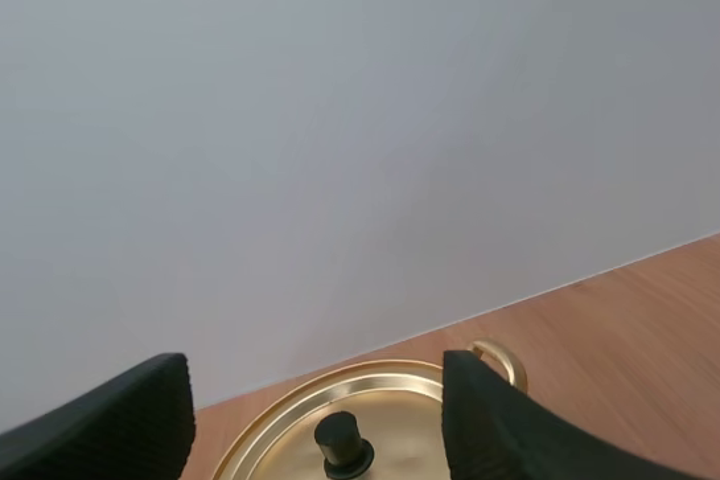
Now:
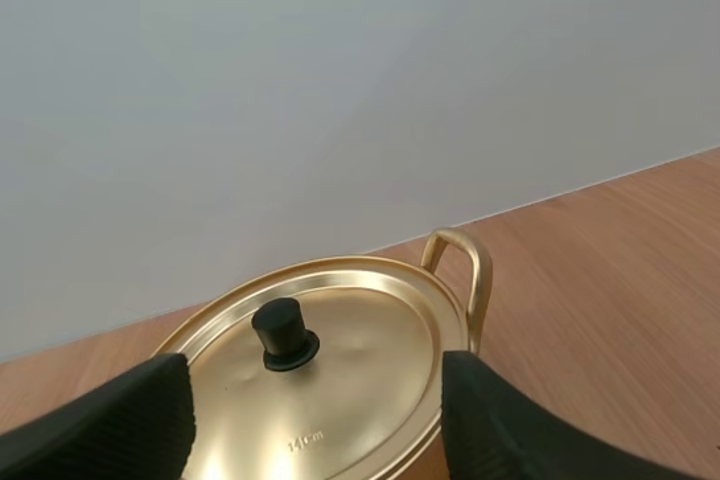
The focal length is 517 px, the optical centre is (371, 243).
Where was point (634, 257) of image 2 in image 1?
[660, 345]
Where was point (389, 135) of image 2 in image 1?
[422, 234]
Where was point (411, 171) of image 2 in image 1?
[444, 264]
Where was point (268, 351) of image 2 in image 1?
[329, 460]
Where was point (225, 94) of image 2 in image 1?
[274, 207]
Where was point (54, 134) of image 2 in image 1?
[126, 248]
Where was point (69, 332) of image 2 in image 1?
hidden
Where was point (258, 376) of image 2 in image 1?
out of view
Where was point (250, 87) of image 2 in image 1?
[297, 200]
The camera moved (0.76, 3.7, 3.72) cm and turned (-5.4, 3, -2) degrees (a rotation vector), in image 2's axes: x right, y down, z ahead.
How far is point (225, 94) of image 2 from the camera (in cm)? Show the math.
Match in image 1: (274, 207)
Lens distortion: small
With the camera's turn undone = (274, 207) rotated by (5.4, -3, 2) degrees = (247, 153)
Disparity in y = 153 − 94 = 59 px
Pixels from centre = 153 − 243 = -90 px
Depth = (focal length × move down − pixels from centre × move ahead) ÷ disparity = (517 × 3.7 − (-90) × 3.72) ÷ 59 = (1912.9 − (-334.8)) ÷ 59 = 2247.7 ÷ 59 = 38.1 cm
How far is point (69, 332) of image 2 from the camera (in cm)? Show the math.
Match in image 1: hidden, so can't triangulate
Estimated depth ≈ 44.8 cm
